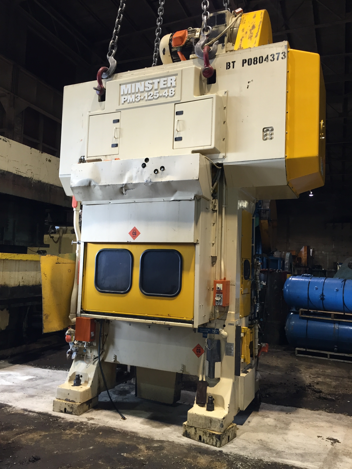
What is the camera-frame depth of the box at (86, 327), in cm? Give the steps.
Opposite edges: (85, 317), (85, 341)
Physical span parallel to the image plane ≈ 28.0 cm
Span in the image = 341 − 317 = 24 px
Focal length ≈ 390 px
Depth = focal length × physical span ÷ span in the image = 390 × 28.0 ÷ 24 = 455.0 cm
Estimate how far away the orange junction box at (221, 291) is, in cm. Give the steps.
Opposite edges: (221, 279), (220, 306)
Physical span parallel to the image plane ≈ 26.4 cm
Span in the image = √((221 − 220)² + (306 − 279)²) = 27 px
Depth = focal length × physical span ÷ span in the image = 390 × 26.4 ÷ 27 = 381.3 cm
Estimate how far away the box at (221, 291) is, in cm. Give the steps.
Opposite edges: (222, 279), (221, 306)
Physical span parallel to the image plane ≈ 26.5 cm
Span in the image = √((222 − 221)² + (306 − 279)²) = 27 px
Depth = focal length × physical span ÷ span in the image = 390 × 26.5 ÷ 27 = 382.8 cm
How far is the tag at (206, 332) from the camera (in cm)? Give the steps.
Opposite edges: (197, 331), (219, 333)
Physical span parallel to the image plane ≈ 22.1 cm
Span in the image = √((219 − 197)² + (333 − 331)²) = 22 px
Depth = focal length × physical span ÷ span in the image = 390 × 22.1 ÷ 22 = 391.8 cm
